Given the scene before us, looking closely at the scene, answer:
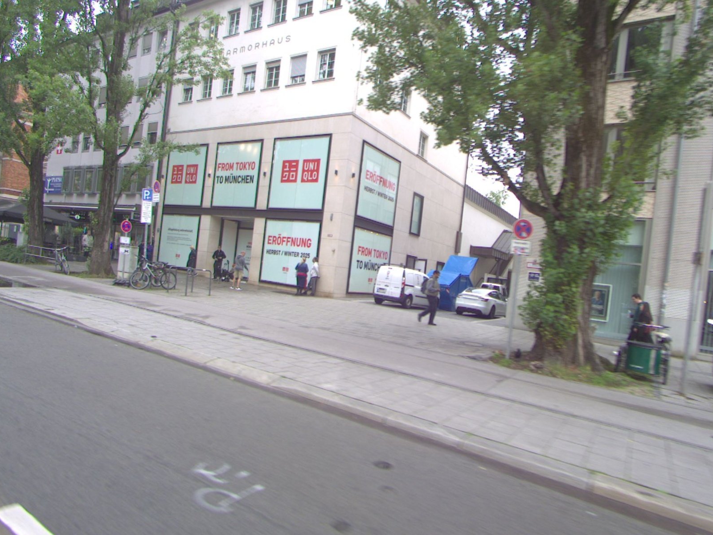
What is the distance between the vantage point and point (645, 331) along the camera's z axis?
1105 cm

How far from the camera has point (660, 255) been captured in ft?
44.8

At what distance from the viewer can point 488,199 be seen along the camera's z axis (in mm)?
38307

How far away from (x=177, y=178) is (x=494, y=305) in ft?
67.4

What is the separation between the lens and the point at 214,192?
26103mm

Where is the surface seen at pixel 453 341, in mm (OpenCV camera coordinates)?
(2454, 1805, 10938)

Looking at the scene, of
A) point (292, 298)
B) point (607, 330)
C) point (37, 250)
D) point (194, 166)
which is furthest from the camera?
point (194, 166)

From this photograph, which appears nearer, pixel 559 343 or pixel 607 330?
pixel 559 343

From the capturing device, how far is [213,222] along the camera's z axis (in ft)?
86.6

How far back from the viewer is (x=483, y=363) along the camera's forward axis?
333 inches

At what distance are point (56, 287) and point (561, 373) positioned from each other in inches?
561

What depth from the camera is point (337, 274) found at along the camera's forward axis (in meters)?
21.0

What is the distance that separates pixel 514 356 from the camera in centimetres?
936

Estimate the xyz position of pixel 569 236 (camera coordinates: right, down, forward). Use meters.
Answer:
(4.12, -0.58, 8.31)

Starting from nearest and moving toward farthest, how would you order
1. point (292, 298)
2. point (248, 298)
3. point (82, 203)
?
point (248, 298)
point (292, 298)
point (82, 203)

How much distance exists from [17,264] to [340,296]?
14.7m

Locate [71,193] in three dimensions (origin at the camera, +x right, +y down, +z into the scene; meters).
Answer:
(-21.94, -5.46, 35.44)

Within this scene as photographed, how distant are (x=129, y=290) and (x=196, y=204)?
12720 mm

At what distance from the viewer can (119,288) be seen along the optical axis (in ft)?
51.5

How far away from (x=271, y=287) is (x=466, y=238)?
59.3ft

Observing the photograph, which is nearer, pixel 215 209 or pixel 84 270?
pixel 84 270

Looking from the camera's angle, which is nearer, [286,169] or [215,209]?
[286,169]

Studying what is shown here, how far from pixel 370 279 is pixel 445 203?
403 inches
